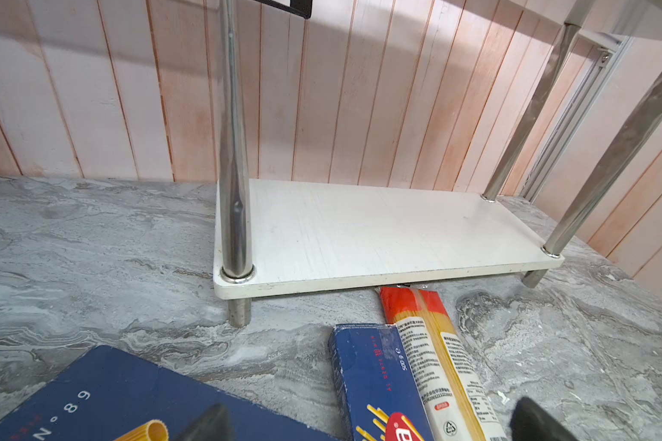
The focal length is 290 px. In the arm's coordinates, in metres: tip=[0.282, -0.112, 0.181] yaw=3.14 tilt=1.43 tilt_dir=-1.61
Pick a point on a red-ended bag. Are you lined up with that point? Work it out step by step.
Red-ended bag: pixel (439, 369)
Where the gripper would land if lowered straight down: below the picture
Gap right in the picture ≈ 0.103 m
Gap up in the picture ≈ 0.120 m
Picture right, in the arm's axes = (cos(yaw), sin(yaw)) = (cos(3.14), sin(3.14)) = (-1.000, 0.002)
Picture up, in the arm's axes = (-sin(yaw), cos(yaw)) = (-0.002, -1.000)
Move = gap right · picture right + gap up · picture up = 0.103 · (-1.000, 0.002) + 0.120 · (-0.002, -1.000) = (-0.103, -0.120) m
Goal = tip + move = (0.282, -0.112) + (-0.103, -0.120) = (0.179, -0.232) m
Distance to move = √((-0.103)² + (-0.120)²) = 0.158 m
Lined up (within 0.02 m)? 0.158 ≥ 0.02, so no
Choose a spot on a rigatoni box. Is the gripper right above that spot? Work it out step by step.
Rigatoni box: pixel (114, 400)
Where the gripper would land if lowered straight down: below the picture
Gap right in the picture ≈ -0.131 m
Gap up in the picture ≈ 0.047 m
Picture right, in the arm's axes = (cos(yaw), sin(yaw)) = (cos(3.14), sin(3.14)) = (-1.000, 0.002)
Picture up, in the arm's axes = (-sin(yaw), cos(yaw)) = (-0.002, -1.000)
Move = gap right · picture right + gap up · picture up = -0.131 · (-1.000, 0.002) + 0.047 · (-0.002, -1.000) = (0.131, -0.047) m
Goal = tip + move = (0.282, -0.112) + (0.131, -0.047) = (0.413, -0.159) m
Distance to move = √(0.131² + (-0.047)²) = 0.139 m
Lined up (within 0.02 m)? 0.139 ≥ 0.02, so no
